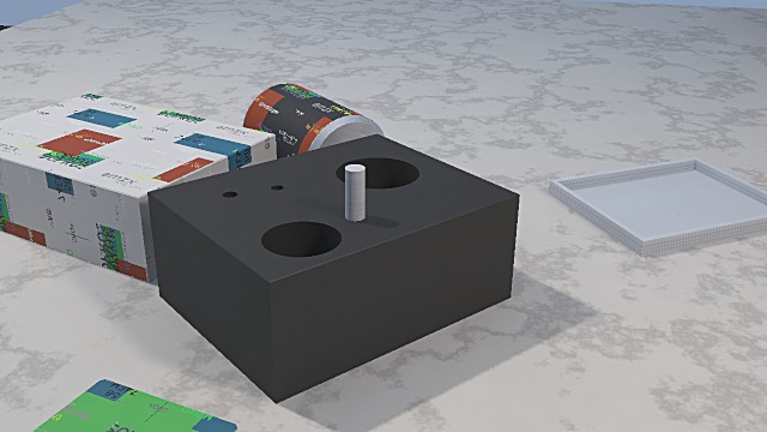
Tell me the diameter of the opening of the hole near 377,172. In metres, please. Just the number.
0.052
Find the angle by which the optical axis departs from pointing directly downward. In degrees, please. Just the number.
65
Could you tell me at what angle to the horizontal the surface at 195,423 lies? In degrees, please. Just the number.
0
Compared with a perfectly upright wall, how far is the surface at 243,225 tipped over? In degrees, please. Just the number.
90
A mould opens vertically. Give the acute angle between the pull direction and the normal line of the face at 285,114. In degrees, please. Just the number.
40
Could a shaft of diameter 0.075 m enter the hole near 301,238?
no
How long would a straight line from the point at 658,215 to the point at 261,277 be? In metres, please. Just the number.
0.352
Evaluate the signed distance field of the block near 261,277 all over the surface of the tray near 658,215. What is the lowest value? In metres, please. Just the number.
0.113
